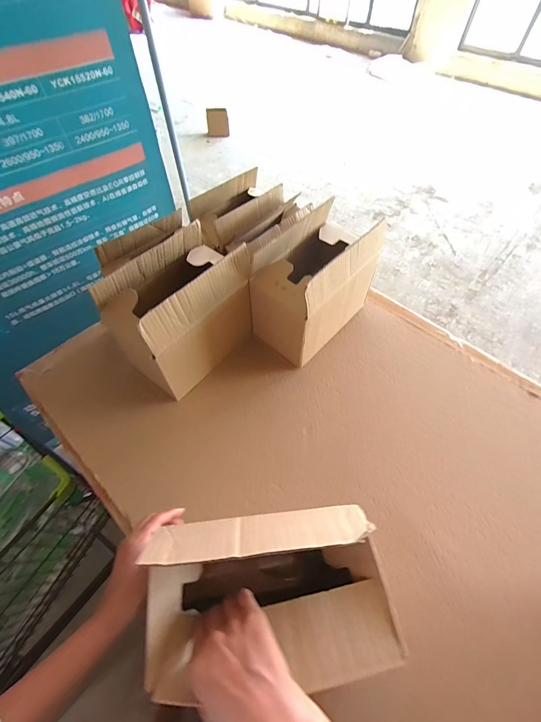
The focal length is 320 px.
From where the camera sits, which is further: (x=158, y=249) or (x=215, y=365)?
(x=215, y=365)

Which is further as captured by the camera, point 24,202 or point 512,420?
point 24,202

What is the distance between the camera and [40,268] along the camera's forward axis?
2.694 feet

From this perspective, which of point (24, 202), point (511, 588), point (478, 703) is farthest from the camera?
point (24, 202)

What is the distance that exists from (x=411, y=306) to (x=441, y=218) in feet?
2.884

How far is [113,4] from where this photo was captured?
1.994 feet

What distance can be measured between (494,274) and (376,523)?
1966mm

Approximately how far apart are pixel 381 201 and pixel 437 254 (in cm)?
62.8

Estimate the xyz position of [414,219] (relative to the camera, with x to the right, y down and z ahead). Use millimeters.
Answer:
(988, -968, 2158)

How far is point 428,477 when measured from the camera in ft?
1.735

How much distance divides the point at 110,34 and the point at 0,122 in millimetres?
281

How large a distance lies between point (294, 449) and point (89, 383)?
450 mm

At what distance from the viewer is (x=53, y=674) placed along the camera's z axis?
0.311 meters

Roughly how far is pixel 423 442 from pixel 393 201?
7.278 feet

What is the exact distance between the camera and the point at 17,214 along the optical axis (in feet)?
2.381

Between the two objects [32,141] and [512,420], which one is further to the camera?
[32,141]

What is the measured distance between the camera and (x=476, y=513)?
0.497 metres

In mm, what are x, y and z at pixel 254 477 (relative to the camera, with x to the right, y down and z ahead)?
(-27, 199, 537)

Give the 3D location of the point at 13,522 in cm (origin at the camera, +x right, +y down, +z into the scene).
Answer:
(-54.1, 33.9, 66.4)

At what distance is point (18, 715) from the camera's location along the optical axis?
289mm

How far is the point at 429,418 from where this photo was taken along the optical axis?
590 millimetres

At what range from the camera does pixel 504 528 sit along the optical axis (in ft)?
1.596

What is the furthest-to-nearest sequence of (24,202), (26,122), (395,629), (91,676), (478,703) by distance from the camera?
(24,202)
(26,122)
(91,676)
(478,703)
(395,629)
